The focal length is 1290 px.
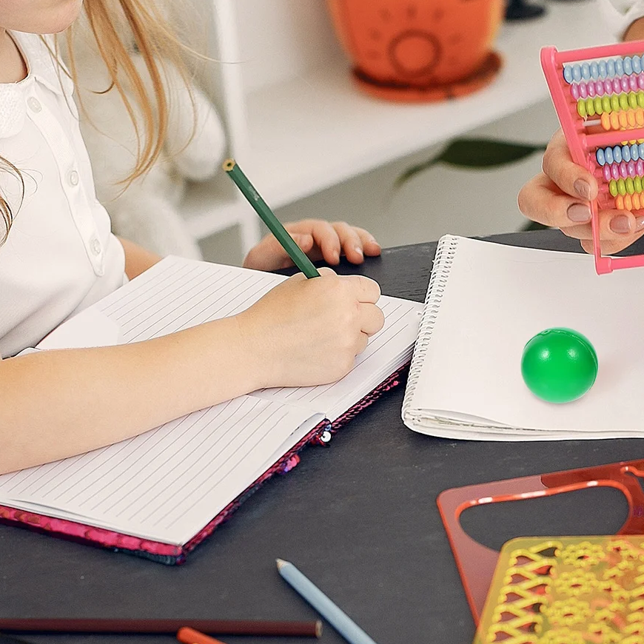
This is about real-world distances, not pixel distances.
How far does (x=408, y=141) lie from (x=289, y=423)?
1274mm

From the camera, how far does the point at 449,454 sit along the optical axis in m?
0.89

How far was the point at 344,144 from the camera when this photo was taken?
83.1 inches

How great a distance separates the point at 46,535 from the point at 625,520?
37cm

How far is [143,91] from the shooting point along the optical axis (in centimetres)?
123

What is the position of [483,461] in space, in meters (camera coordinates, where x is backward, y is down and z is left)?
(-0.87, 0.09, -0.11)

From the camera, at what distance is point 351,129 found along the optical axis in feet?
7.10

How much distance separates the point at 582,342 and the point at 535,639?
0.28m

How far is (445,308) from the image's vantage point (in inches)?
41.0

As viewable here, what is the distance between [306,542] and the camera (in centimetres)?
81

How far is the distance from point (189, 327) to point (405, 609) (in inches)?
15.0

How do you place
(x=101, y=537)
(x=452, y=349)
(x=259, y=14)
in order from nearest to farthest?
1. (x=101, y=537)
2. (x=452, y=349)
3. (x=259, y=14)

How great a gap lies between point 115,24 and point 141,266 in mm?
243

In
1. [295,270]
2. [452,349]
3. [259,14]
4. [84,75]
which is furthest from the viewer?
[259,14]

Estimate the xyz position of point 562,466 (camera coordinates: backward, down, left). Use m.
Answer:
(-0.85, 0.10, -0.16)

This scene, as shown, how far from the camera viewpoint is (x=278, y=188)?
6.55 feet

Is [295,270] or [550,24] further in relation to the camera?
[550,24]

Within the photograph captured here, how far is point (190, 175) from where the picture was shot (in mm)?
1987

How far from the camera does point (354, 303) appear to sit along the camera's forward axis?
99cm

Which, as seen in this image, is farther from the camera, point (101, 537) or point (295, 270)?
point (295, 270)

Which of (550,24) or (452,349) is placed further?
(550,24)

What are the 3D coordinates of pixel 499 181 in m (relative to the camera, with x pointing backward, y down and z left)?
(-2.69, -0.29, -0.37)

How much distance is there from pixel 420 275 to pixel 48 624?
20.1 inches
